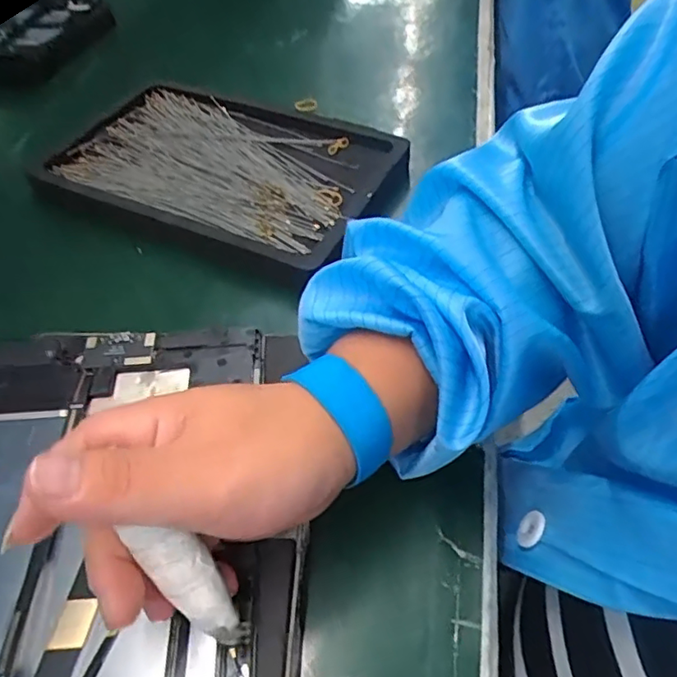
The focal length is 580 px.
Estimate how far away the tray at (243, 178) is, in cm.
42.7
